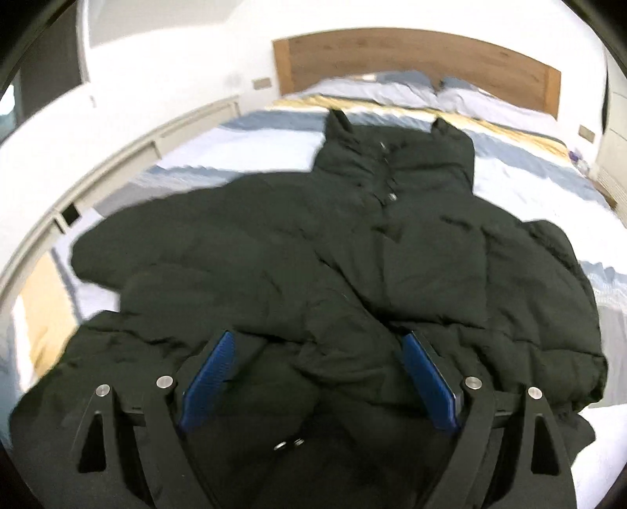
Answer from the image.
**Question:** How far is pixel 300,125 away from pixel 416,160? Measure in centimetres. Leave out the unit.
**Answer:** 54.8

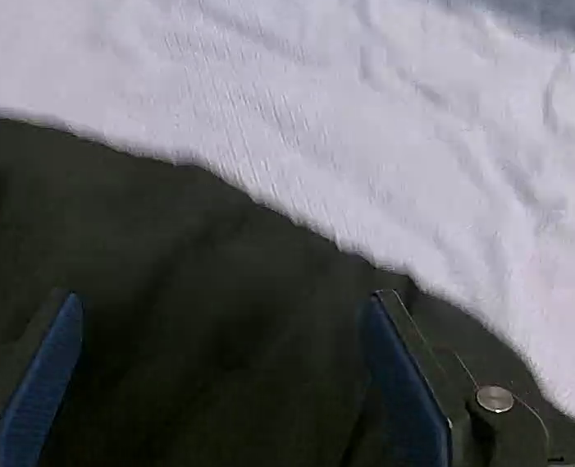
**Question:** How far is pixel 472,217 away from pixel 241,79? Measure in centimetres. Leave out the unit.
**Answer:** 17.2

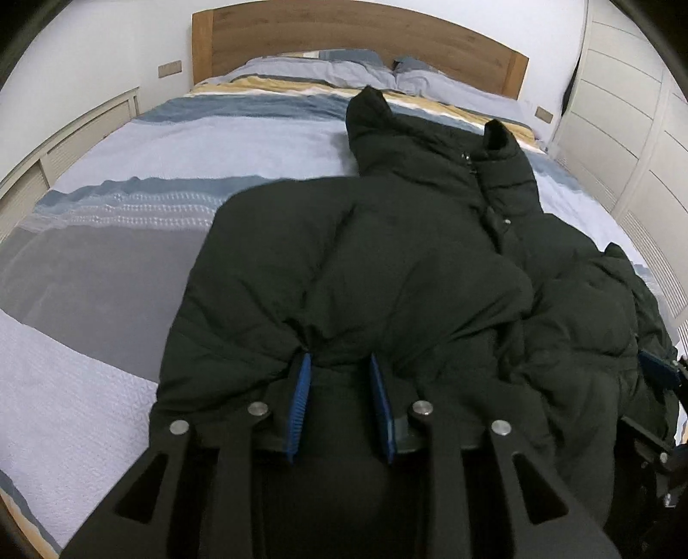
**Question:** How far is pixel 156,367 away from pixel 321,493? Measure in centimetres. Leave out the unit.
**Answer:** 14.0

